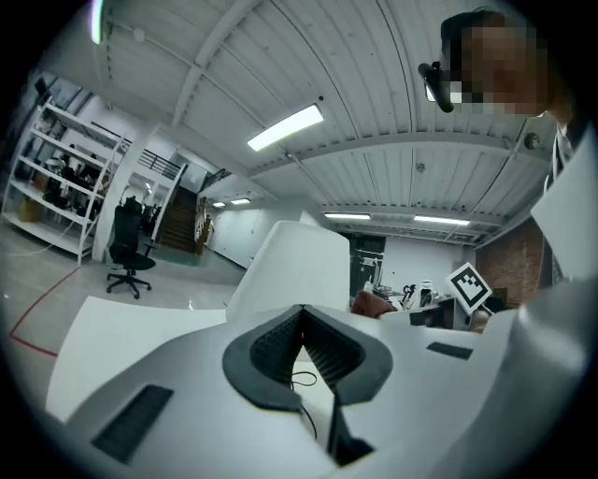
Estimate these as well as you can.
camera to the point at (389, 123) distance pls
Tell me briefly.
Looks like 1.30 metres.
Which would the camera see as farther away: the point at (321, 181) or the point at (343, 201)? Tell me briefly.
the point at (343, 201)
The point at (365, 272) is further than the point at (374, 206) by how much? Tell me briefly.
Approximately 1.24 metres.
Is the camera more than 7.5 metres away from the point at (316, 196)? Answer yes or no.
no
